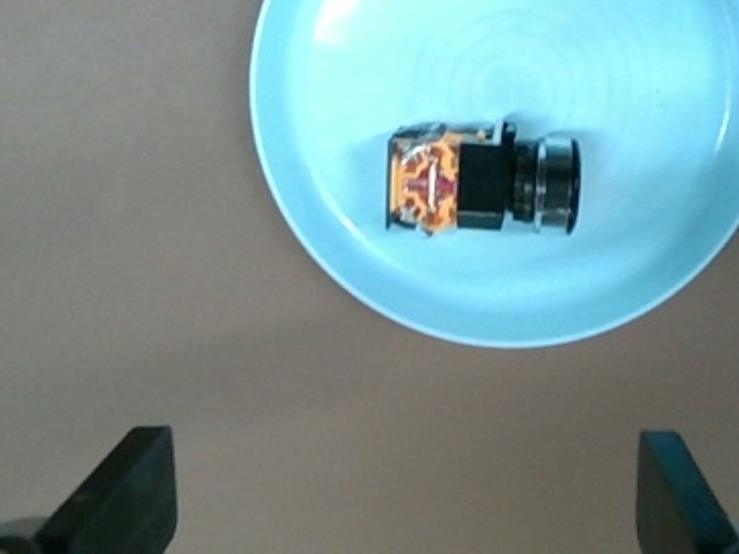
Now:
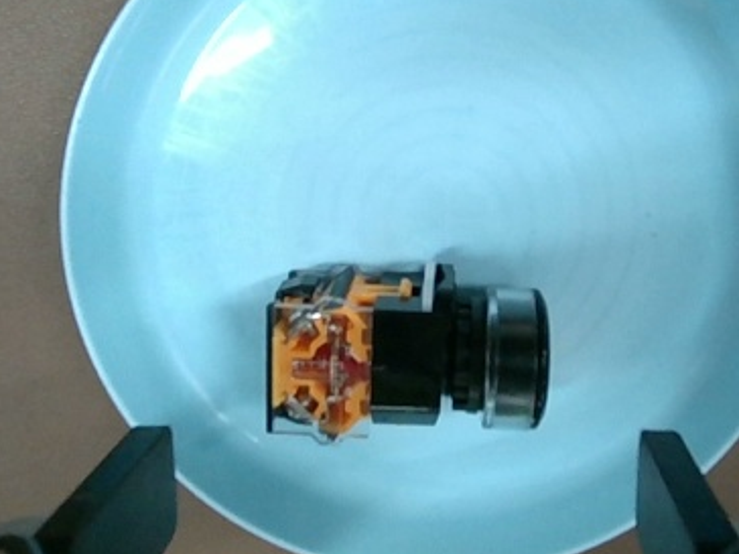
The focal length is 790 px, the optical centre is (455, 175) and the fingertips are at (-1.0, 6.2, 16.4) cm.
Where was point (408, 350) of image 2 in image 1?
[483, 173]
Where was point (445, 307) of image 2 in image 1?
[509, 143]
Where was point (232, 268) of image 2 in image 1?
[359, 125]
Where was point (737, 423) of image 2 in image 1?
[718, 240]
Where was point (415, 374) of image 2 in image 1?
[487, 189]
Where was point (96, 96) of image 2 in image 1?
out of view
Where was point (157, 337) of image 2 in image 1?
[309, 172]
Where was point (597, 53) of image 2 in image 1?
out of view
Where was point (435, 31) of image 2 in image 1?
out of view
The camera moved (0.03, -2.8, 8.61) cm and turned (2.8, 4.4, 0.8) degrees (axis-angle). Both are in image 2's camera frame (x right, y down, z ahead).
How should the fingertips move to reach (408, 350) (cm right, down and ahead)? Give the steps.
In image 1: (483, 173)
Lens distortion: small
Without the rotation = (483, 173) rotated by (-2.8, -4.4, -0.8) degrees = (423, 212)
Disparity in y = 212 - 350 = -138 px
Pixels from centre = 212 - 175 = 37 px
Depth = (focal length * move down - pixels from centre * move ahead) / disparity = (790 * (-2.8) - 37 * 8.61) / (-138) = (-2212 - 318.57) / (-138) = -2530.57 / (-138) = 18.3 cm
Right of the camera = (x - centre x) * depth / focal length = (408 - 455) * 18.3 / 790 = -1.1 cm
Down from the camera = (y - centre y) * depth / focal length = (350 - 175) * 18.3 / 790 = 4.1 cm
From the fingertips = (right, down, depth) - fingertips = (-1.1, 4.1, 18.3) - (-1.0, 6.2, 16.4) = (-0.1, -2.1, 1.9) cm
Between the fingers? no
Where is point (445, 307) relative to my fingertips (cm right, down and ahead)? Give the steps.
In image 1: (509, 143)
Lens distortion: small
Without the rotation = (509, 143) rotated by (-2.8, -4.4, -0.8) degrees = (448, 181)
Disparity in y = 181 - 307 = -126 px
Pixels from centre = 181 - 175 = 6 px
Depth = (focal length * move down - pixels from centre * move ahead) / disparity = (790 * (-2.8) - 6 * 8.61) / (-126) = (-2212 - 51.66) / (-126) = -2263.66 / (-126) = 18.0 cm
Right of the camera = (x - centre x) * depth / focal length = (445 - 455) * 18.0 / 790 = -0.2 cm
Down from the camera = (y - centre y) * depth / focal length = (307 - 175) * 18.0 / 790 = 3.0 cm
From the fingertips = (right, down, depth) - fingertips = (-0.2, 3.0, 18.0) - (-1.0, 6.2, 16.4) = (0.8, -3.2, 1.6) cm
Between the fingers? no
